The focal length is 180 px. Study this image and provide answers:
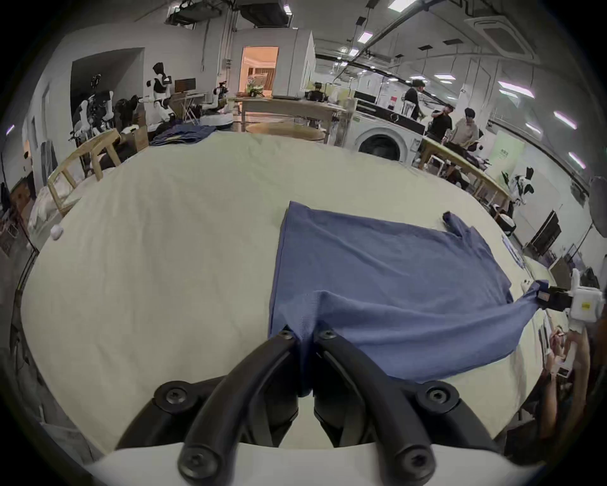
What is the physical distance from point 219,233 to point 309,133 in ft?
5.046

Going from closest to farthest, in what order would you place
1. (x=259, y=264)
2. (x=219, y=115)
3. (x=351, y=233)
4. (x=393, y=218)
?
(x=259, y=264) < (x=351, y=233) < (x=393, y=218) < (x=219, y=115)

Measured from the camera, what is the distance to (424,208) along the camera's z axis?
489mm

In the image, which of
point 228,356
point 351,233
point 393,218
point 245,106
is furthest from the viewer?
point 245,106

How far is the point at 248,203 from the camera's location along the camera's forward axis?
343mm

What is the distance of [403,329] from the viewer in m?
0.186

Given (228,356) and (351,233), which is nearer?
(228,356)

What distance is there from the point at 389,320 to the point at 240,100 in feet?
5.031

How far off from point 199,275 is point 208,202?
171 mm

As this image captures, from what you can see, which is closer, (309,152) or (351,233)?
(351,233)

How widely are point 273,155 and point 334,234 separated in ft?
1.326

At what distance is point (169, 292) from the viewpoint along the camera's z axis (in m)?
0.194

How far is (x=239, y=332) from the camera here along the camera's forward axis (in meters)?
0.184

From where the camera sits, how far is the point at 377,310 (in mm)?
192

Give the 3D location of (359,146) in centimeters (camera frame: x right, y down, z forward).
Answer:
(41.9, -72.7, 118.2)

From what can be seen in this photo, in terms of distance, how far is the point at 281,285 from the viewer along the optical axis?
0.235 meters

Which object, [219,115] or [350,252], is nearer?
[350,252]

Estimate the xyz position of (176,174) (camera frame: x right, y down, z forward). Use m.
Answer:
(-0.347, -0.189, 0.388)

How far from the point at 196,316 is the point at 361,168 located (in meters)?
0.668

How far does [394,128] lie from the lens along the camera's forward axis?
3.351ft

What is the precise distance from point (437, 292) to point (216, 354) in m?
0.357

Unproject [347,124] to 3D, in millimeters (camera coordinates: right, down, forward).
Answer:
(315, -856, 1082)

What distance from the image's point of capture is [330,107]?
3.502 feet
